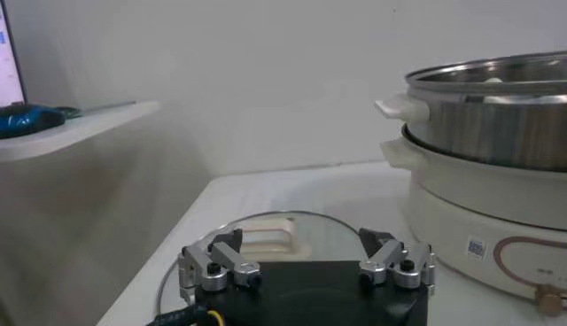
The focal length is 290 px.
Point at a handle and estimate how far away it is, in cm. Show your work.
Position in the image: (404, 108)
Edge pixels: (376, 108), (428, 108)
Apparent size = 428 - 376 = 52 px
Real size: about 5.8 cm
Distance = focal length * real size / apparent size = 290 * 5.8 / 52 = 32.3 cm
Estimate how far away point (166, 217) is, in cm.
81.9
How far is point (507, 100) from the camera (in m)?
0.240
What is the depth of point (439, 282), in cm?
32.8
